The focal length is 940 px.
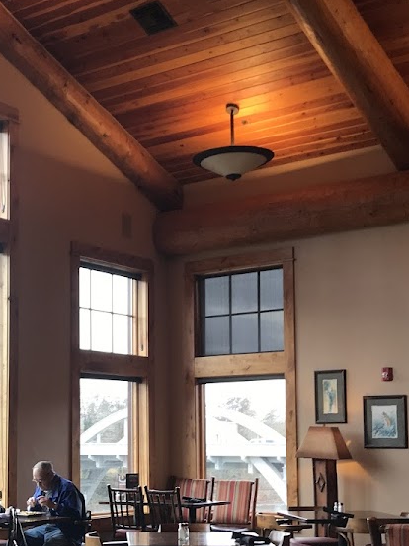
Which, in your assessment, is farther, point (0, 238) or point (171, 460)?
point (171, 460)

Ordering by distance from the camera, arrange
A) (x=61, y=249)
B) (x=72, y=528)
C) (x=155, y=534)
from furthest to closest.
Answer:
(x=61, y=249), (x=72, y=528), (x=155, y=534)

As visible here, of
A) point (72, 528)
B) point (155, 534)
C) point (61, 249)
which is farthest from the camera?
point (61, 249)

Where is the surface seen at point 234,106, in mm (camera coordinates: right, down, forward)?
(280, -1605, 9392)

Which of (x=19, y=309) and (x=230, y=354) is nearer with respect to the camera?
(x=19, y=309)

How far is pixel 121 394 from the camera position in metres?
9.96

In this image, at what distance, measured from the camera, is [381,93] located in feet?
27.0

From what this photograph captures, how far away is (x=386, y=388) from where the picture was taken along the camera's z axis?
910 cm

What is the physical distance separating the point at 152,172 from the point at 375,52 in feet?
9.55

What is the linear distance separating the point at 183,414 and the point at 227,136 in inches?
119

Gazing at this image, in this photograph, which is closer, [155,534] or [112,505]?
[155,534]

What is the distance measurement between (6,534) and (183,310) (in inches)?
139

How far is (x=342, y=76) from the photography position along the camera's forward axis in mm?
8053

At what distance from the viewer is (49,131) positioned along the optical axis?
926cm

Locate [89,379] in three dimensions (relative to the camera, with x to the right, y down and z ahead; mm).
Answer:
(-1180, 1090, 9537)

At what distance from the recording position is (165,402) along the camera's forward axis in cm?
1035

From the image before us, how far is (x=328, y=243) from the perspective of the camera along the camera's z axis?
9629 mm

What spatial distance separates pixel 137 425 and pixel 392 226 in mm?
3376

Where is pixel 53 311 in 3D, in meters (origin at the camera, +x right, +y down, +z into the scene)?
(-1.45, 0.37, 9.00)

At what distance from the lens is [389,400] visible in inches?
357

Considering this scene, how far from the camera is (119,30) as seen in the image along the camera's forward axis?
8.77 meters

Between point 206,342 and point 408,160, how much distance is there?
9.80 feet

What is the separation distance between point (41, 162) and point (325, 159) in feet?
9.36
